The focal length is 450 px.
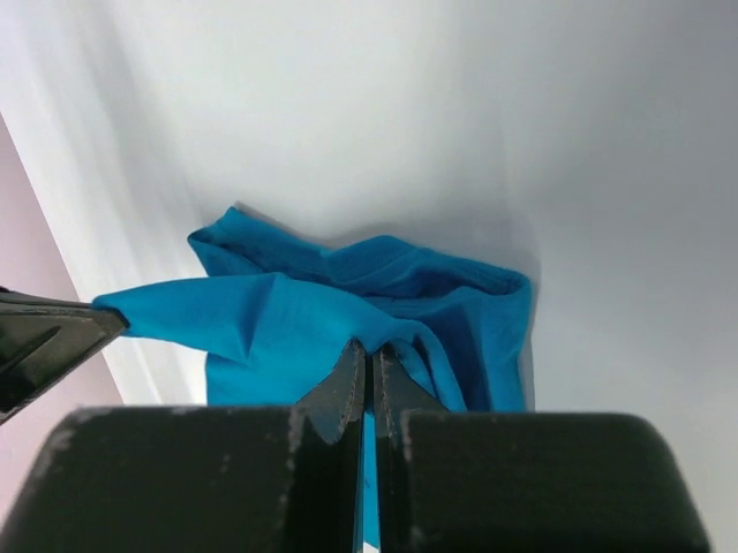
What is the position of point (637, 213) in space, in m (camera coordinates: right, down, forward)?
(0.090, -0.026, 0.153)

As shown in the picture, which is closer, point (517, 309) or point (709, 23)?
point (709, 23)

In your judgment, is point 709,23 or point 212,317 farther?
point 212,317

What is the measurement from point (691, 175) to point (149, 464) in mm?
163

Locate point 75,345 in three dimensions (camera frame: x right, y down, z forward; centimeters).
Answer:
(-18.3, 3.4, 27.7)

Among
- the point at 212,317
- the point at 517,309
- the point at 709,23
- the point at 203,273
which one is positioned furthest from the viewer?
the point at 203,273

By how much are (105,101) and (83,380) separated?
0.58 meters

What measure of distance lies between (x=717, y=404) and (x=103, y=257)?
1.865ft

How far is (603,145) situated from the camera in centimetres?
15.2

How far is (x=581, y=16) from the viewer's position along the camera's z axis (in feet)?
0.47

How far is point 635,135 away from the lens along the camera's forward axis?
14.5 centimetres

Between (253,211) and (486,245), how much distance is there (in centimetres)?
16.2

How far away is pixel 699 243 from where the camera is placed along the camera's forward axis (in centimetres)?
14.5

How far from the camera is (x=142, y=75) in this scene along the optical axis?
1.040 feet

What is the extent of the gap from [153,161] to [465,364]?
11.42 inches

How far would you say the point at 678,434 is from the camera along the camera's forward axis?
0.563 feet

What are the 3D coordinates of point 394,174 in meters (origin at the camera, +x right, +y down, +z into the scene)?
(0.010, -0.053, 0.211)

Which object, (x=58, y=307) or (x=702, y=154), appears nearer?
(x=702, y=154)

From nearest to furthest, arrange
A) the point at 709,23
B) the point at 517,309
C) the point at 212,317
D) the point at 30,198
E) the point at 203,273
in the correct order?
the point at 709,23, the point at 517,309, the point at 212,317, the point at 203,273, the point at 30,198

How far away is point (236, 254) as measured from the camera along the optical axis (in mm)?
292

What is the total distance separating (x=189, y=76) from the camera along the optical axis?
28.2 centimetres

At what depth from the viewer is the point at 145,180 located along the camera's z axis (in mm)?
371

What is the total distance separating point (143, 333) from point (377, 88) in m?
0.20
